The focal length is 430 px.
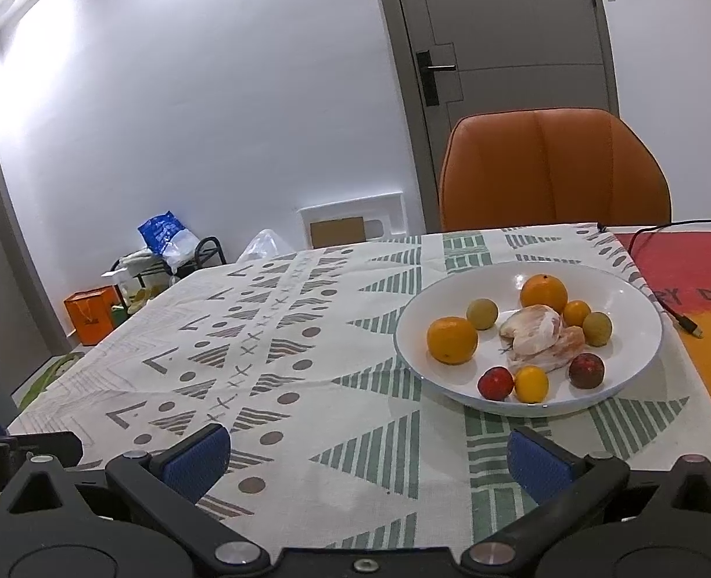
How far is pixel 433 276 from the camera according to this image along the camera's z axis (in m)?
0.493

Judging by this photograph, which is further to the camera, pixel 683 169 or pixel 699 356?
pixel 683 169

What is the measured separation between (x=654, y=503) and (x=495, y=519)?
166mm

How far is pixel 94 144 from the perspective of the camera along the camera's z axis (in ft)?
6.527

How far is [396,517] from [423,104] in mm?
1691

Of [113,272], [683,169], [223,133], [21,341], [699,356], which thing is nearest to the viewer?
[699,356]

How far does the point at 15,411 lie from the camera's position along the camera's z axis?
1257mm

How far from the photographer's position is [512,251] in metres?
0.504

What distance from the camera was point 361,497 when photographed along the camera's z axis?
0.772ft

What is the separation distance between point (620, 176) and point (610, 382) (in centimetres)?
66.1

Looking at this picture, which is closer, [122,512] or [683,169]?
[122,512]

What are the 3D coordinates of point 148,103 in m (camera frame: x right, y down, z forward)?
(-1.023, -0.941, 1.845)

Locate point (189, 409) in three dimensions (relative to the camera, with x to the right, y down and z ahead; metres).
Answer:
(-0.150, 0.106, 0.359)

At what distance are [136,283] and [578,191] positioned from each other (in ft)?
7.046

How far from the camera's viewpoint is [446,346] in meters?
0.317

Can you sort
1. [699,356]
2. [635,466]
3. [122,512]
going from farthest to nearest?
[699,356]
[635,466]
[122,512]

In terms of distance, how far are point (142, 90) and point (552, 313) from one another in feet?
7.204

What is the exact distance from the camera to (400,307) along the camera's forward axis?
0.442m

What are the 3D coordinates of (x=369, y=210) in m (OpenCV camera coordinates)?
(0.058, -0.339, 1.852)

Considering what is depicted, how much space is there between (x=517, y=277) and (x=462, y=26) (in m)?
1.520

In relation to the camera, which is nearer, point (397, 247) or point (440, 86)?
point (397, 247)

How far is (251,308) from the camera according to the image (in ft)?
1.743

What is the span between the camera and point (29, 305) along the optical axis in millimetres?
2280
